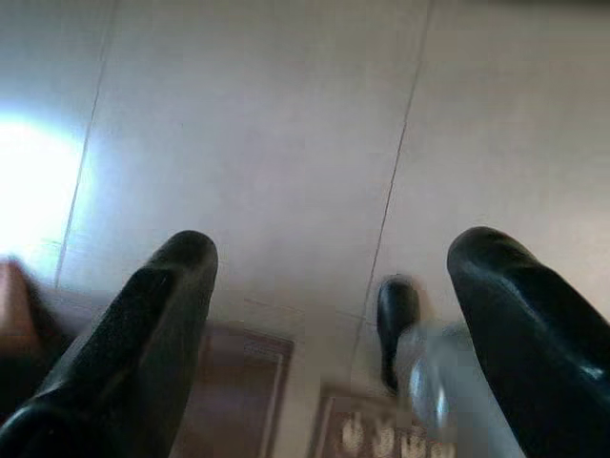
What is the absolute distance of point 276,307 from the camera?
65.4 cm

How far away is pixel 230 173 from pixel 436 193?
345 mm

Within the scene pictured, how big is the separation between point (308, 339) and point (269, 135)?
1.144ft

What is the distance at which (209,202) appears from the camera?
2.180 ft

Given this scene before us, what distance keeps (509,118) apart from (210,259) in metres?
0.660

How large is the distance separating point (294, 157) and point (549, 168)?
16.25 inches

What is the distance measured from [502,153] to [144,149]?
60.6 cm

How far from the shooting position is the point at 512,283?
0.073 m

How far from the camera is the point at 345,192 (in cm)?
64.6

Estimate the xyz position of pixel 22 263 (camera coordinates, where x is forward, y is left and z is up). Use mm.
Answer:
(698, 519, -65)

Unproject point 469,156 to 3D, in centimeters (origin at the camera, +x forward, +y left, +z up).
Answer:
(62.9, -26.2, 11.7)

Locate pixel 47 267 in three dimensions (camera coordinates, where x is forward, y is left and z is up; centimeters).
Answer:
(69.2, 47.0, -7.1)

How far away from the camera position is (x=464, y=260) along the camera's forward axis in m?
0.094

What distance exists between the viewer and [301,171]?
653 millimetres

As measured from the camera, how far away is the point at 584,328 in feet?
0.200

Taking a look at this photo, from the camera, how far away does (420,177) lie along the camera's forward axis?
25.02 inches

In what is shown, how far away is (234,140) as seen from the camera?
0.664 metres

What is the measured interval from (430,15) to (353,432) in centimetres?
70.2
